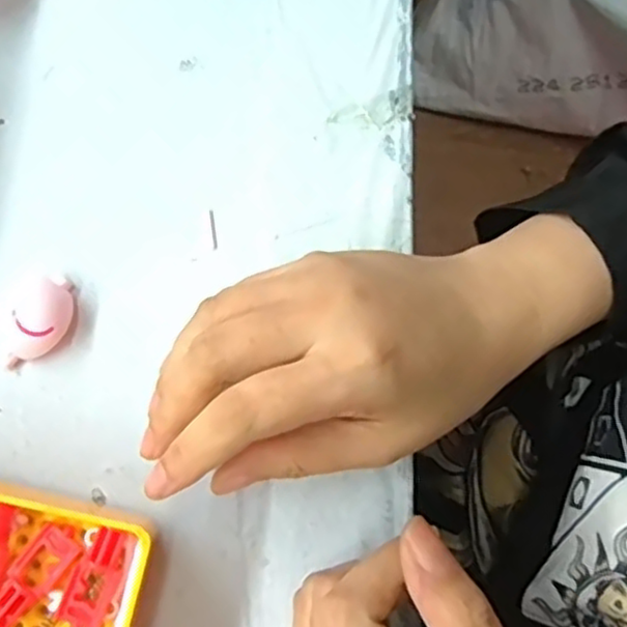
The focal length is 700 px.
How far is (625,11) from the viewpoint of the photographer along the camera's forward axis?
0.853m

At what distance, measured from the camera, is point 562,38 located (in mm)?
956

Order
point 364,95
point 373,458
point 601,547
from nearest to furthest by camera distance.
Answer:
point 373,458 → point 601,547 → point 364,95

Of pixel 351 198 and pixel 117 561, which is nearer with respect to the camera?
pixel 117 561

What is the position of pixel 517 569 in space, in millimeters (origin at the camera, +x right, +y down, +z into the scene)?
(108, 136, 400)

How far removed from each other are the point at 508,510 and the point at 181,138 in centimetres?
26.5

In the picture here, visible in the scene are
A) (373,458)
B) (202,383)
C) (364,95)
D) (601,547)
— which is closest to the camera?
(202,383)

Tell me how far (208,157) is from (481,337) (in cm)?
13.6

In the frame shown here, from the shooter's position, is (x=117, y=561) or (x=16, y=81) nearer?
(x=117, y=561)

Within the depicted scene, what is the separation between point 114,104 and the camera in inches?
11.67

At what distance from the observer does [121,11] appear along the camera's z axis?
301mm

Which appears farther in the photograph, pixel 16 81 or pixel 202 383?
pixel 16 81

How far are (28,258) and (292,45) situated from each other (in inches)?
5.92

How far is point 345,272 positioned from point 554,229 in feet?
0.334

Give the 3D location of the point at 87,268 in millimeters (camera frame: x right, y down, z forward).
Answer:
(-95, -19, 285)

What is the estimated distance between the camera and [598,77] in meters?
0.979

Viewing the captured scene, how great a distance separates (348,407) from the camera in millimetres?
221

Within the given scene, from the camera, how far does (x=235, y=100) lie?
301 mm

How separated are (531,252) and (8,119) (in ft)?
0.746

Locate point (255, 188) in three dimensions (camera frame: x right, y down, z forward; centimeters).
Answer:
(-2.6, -5.5, 29.7)

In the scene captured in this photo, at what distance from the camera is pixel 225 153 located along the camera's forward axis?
11.72 inches

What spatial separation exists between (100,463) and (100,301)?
6.5 centimetres

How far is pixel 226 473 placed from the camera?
0.238 metres
